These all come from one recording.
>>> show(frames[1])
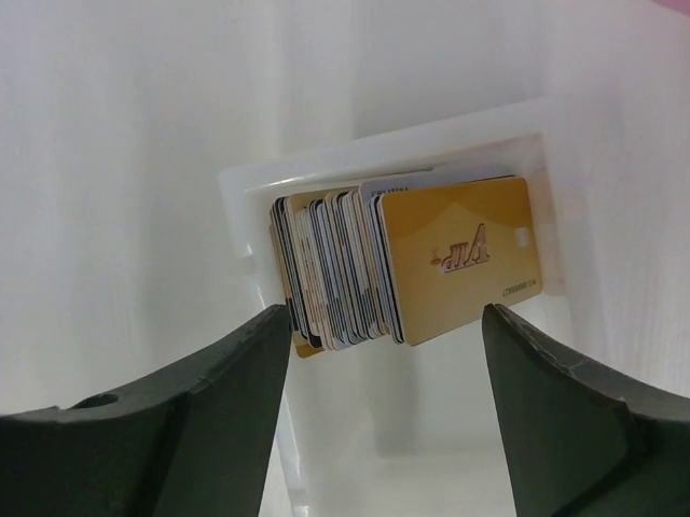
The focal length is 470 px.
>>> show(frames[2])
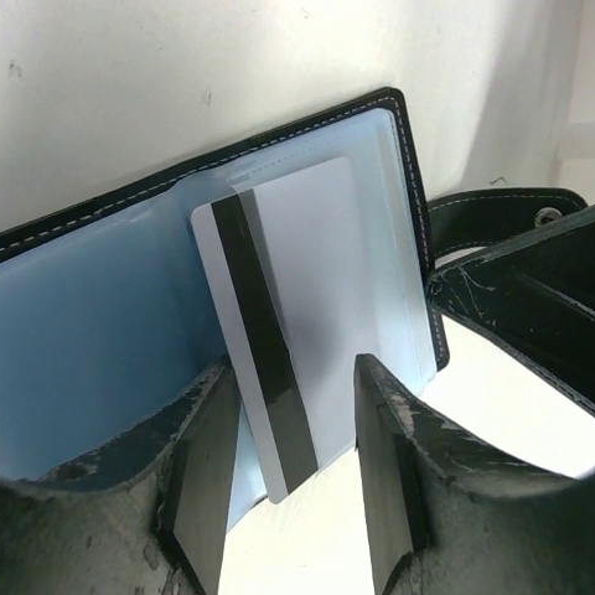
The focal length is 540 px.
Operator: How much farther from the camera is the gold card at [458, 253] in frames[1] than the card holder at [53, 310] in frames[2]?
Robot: 66mm
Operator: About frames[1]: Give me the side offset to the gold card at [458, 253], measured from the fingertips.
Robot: Right: 28mm
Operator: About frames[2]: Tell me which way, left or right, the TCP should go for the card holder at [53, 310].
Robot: Left
